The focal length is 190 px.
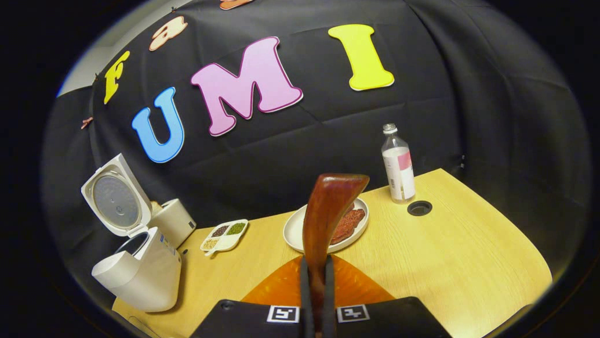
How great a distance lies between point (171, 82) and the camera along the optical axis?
1.808 ft

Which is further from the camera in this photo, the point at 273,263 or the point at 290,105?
the point at 290,105

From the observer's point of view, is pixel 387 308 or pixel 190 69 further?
pixel 190 69

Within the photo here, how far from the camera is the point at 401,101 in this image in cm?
51.3

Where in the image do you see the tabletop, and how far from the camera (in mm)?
(454,251), 176 mm

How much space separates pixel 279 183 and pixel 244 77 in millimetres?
439

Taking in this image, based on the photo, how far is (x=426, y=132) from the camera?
531 millimetres

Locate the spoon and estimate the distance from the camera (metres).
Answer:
(325,216), 0.101 metres

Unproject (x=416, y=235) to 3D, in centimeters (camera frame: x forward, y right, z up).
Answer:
(25.4, 19.7, -12.9)

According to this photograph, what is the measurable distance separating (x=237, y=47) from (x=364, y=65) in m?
0.447

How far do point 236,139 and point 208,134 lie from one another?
4.70 inches

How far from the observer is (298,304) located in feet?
0.229

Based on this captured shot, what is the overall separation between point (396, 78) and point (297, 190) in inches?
22.17

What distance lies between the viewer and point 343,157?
59.5cm

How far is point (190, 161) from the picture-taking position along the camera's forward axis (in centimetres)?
65.6

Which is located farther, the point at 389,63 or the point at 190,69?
the point at 190,69

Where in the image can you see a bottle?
(397, 164)

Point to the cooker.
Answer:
(138, 272)

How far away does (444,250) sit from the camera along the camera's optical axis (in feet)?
0.630

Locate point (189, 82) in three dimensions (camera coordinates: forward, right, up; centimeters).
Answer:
(55.2, -43.5, 37.9)

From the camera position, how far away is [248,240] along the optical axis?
1.519ft
